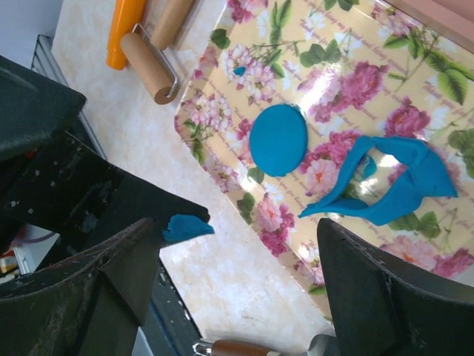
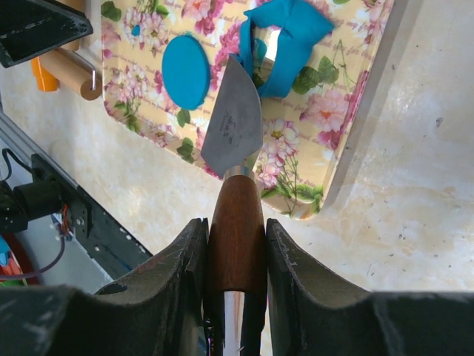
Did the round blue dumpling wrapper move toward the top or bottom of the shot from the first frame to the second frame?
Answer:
top
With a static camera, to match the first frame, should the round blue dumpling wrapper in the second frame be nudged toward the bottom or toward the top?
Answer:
toward the bottom
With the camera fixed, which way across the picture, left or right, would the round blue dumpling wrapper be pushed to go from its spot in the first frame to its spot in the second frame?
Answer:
left
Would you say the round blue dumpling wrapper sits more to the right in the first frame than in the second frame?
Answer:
yes
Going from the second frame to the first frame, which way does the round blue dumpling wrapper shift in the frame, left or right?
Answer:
right
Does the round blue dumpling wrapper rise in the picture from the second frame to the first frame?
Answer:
no
